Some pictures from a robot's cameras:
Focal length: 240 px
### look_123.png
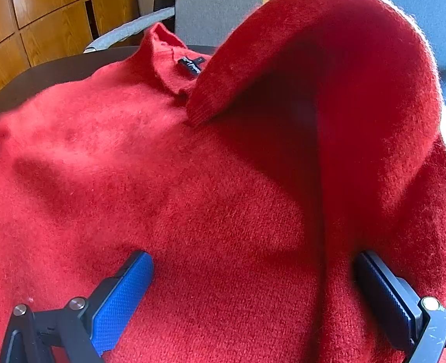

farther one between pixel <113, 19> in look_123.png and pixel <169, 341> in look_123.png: pixel <113, 19> in look_123.png
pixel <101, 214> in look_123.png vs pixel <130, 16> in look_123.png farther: pixel <130, 16> in look_123.png
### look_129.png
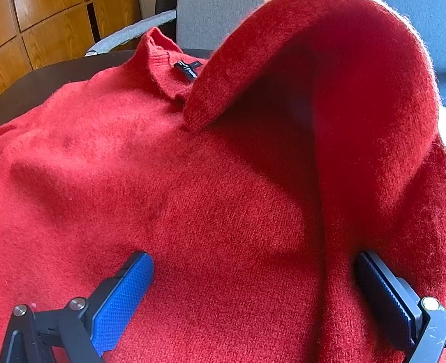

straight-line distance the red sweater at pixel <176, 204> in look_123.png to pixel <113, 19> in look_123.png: 1430 millimeters
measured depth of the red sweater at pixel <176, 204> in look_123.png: 124 millimeters
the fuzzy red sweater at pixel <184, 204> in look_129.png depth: 122 millimeters
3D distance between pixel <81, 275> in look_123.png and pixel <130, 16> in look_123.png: 1531 millimeters
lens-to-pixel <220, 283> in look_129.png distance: 103 millimeters
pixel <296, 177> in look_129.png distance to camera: 126 millimeters
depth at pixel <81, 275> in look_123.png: 104 millimeters
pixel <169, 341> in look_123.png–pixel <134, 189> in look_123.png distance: 82 millimeters
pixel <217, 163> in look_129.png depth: 136 millimeters
